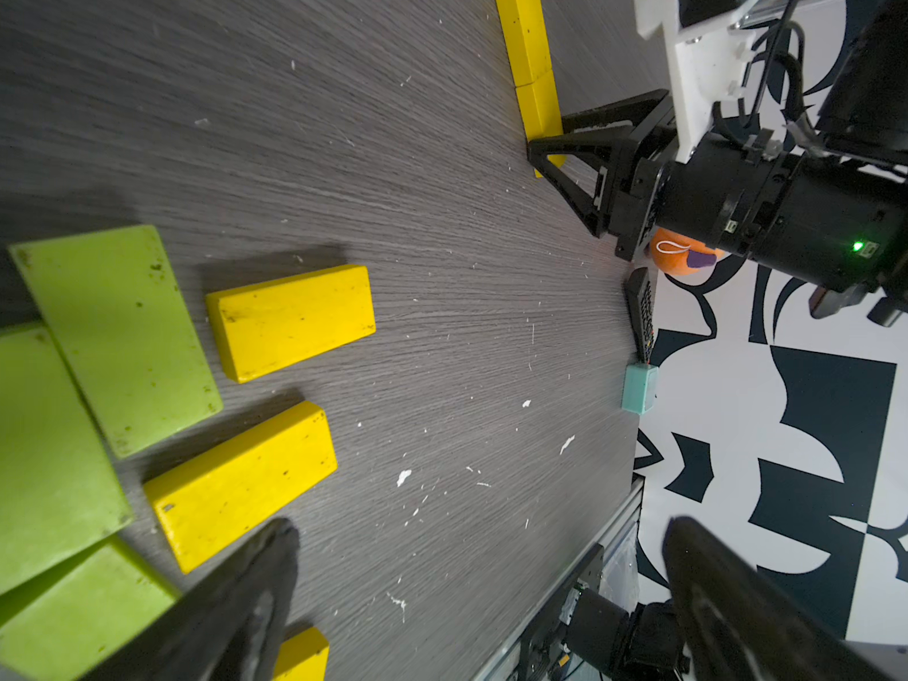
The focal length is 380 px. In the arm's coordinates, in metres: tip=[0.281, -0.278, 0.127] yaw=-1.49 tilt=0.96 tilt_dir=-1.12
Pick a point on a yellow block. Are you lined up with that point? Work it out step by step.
Yellow block: pixel (229, 488)
Going straight down, the gripper lands at: (282, 436)
Error right in the picture ≈ -0.020 m
Error up in the picture ≈ -0.011 m
Picture right, in the arm's axes = (cos(yaw), sin(yaw)) = (cos(-1.49), sin(-1.49)) = (0.081, -0.997)
Picture up, in the arm's axes = (-sin(yaw), cos(yaw)) = (0.997, 0.081)
Move = error right × picture right + error up × picture up = -0.020 × (0.081, -0.997) + (-0.011) × (0.997, 0.081) = (-0.013, 0.019) m
New position = tip + move = (0.281, -0.278) + (-0.013, 0.019) = (0.268, -0.259) m
Length of the move = √((-0.013)² + 0.019²) = 0.023 m
Lined up (within 0.02 m)? 0.023 ≥ 0.02, so no
